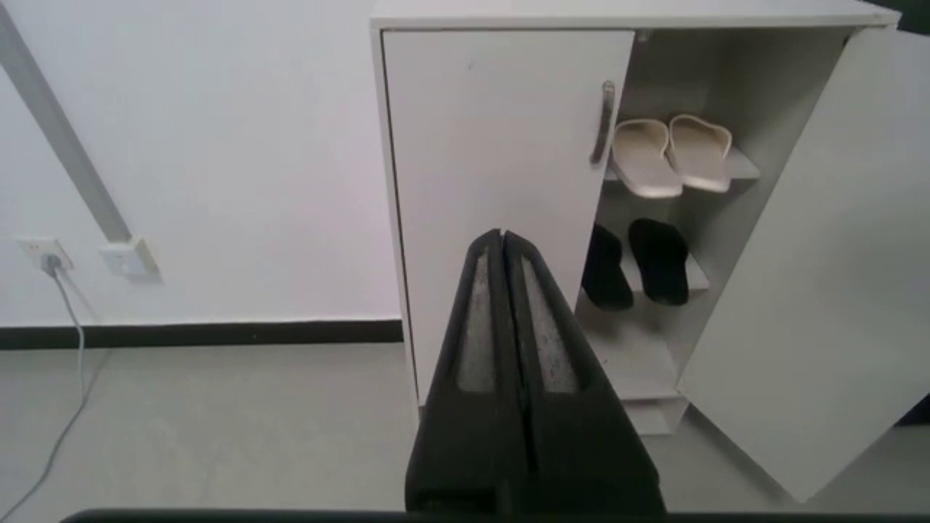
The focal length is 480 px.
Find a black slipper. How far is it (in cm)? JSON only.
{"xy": [657, 241], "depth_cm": 79.4}
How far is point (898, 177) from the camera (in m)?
0.466
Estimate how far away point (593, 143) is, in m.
0.505
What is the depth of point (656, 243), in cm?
79.3
